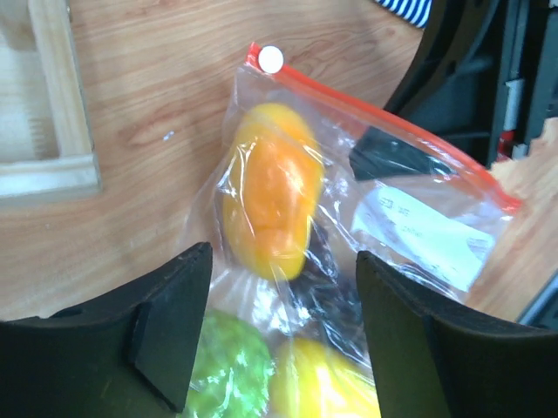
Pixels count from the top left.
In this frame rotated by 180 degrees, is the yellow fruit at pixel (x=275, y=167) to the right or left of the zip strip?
right
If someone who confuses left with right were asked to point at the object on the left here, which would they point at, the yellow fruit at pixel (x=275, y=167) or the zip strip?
the zip strip
